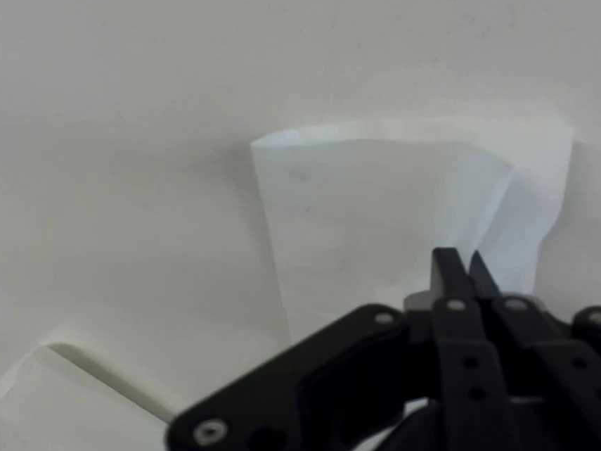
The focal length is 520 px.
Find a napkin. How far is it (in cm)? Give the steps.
Position in the image: (356, 215)
Endpoints: (270, 240), (567, 178)
Span in the image = sqrt((567 - 270)**2 + (240 - 178)**2) = 303 px
Real span ~ 12.5 cm
Distance from the camera = focal length * real span / span in the image = 520 * 12.5 / 303 = 21.5 cm
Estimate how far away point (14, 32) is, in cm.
20.4
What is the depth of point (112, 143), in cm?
21.9
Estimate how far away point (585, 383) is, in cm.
9.2
